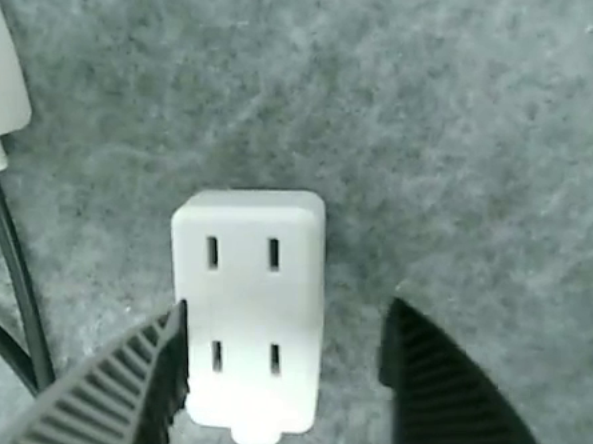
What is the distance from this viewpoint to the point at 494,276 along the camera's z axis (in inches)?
5.63

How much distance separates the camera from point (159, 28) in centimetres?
12.6

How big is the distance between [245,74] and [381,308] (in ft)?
0.209

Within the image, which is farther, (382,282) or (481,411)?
(382,282)

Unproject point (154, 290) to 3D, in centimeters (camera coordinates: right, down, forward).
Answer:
(-3.5, 1.7, 14.9)

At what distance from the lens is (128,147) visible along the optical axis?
0.445ft

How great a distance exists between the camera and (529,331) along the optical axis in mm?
148

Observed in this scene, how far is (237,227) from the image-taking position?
125 mm

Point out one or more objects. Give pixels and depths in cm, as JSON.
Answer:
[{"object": "white outlet socket", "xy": [249, 300], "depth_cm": 13.1}]

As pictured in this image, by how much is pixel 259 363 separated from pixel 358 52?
70 millimetres

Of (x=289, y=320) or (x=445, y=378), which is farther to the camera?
(x=289, y=320)

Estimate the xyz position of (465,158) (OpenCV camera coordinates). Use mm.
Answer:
(35, -14, 132)

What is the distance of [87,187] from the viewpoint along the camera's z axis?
0.457ft

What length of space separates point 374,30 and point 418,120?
2.1cm

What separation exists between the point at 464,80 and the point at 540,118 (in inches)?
0.70

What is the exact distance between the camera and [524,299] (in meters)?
0.145

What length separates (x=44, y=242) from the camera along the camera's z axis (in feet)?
0.473
